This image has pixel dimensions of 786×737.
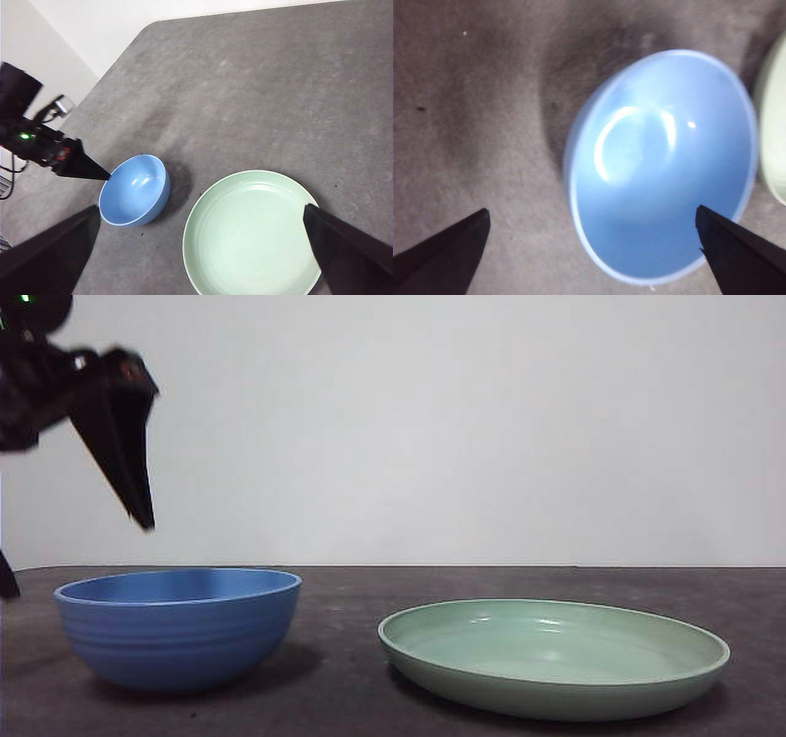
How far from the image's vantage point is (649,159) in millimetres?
218

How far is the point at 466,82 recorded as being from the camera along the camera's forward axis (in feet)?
0.521

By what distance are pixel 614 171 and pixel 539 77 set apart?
8.5 cm

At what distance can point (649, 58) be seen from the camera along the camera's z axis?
15.9 cm

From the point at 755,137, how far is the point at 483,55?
7.35 inches

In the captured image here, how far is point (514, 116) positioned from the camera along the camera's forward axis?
0.569ft

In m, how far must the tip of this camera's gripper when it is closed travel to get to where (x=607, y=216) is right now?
0.072

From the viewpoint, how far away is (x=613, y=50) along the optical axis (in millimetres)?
194

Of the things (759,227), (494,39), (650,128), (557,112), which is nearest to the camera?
(494,39)

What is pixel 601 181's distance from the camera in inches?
7.94

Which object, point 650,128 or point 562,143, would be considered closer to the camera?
point 562,143

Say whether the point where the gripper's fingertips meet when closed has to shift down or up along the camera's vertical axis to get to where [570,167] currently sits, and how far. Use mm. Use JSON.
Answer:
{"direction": "up", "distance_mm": 20}

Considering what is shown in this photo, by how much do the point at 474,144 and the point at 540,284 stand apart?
0.110 m

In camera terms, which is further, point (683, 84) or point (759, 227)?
point (759, 227)

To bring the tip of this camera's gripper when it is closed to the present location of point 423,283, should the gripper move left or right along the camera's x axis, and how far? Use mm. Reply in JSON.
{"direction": "left", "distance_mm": 51}

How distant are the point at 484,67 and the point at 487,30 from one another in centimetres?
2.0

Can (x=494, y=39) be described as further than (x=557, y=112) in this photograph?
No

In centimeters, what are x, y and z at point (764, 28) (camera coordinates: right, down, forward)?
(15.5, -10.9, 25.3)

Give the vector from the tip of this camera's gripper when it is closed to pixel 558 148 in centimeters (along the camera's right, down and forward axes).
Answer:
(-2.5, -2.9, 6.7)

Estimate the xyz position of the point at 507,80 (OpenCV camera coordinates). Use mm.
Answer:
(-52, -40, 168)

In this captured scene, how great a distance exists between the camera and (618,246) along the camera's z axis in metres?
0.178

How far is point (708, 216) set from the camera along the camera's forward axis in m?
0.110

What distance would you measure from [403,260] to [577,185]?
0.365 feet

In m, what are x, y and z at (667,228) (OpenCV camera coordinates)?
(0.053, 0.058, 0.202)

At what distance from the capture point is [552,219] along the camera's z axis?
0.197 metres

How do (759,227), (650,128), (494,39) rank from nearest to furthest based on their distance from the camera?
1. (494,39)
2. (650,128)
3. (759,227)

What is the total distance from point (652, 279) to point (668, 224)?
0.047 meters
